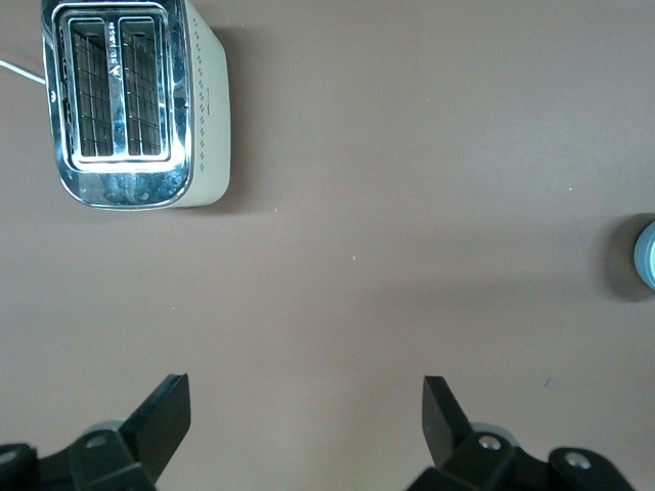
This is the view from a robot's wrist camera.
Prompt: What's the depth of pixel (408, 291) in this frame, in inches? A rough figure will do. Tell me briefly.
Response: Pixel (408, 291) has a depth from the camera of 24 inches.

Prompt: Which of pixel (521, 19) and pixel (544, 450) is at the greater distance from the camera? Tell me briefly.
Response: Comparing pixel (544, 450) and pixel (521, 19), the more distant object is pixel (544, 450).

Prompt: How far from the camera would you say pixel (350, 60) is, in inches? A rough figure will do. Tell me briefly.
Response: Pixel (350, 60) is at a depth of 23 inches.

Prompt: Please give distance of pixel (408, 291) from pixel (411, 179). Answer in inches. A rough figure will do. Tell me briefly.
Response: The straight-line distance between pixel (408, 291) and pixel (411, 179) is 7 inches.

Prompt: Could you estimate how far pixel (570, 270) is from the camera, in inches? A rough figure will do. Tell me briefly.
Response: Pixel (570, 270) is at a depth of 24 inches.

